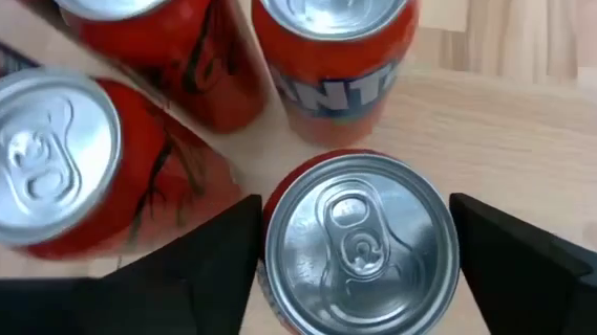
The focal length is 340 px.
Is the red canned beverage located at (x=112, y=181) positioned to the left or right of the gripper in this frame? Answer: left
